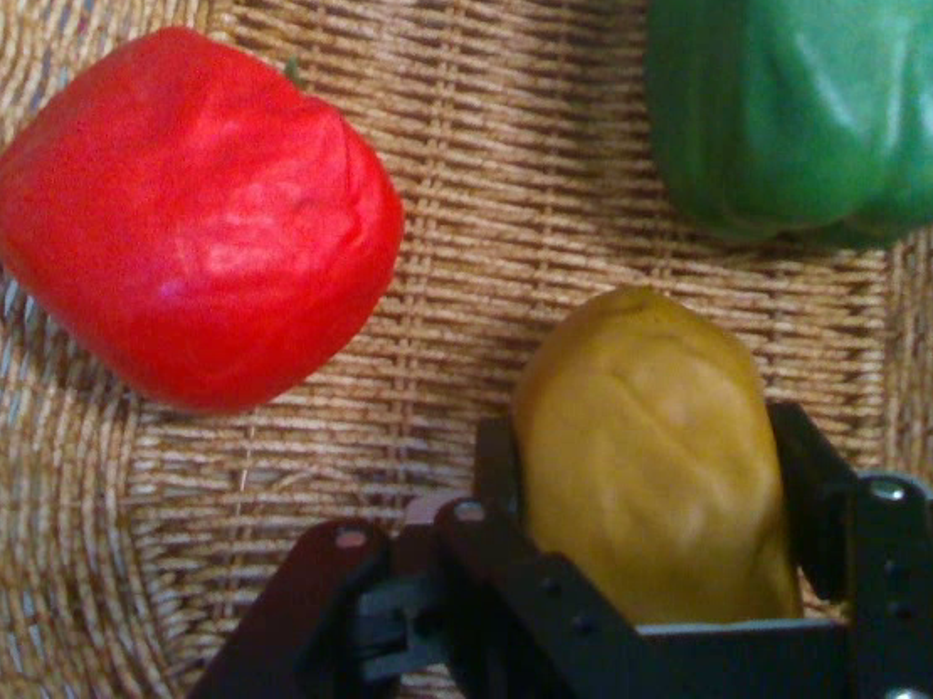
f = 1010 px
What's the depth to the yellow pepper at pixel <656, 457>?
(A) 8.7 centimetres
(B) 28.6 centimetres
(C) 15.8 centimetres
C
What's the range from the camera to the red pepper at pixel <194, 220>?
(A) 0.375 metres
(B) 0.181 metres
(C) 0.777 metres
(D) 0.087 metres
B
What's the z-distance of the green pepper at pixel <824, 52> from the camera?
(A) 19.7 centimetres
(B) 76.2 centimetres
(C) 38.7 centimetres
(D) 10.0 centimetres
A
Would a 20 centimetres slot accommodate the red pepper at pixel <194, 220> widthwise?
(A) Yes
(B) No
A
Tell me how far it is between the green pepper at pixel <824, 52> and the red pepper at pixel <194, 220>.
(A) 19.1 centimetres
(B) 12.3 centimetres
B
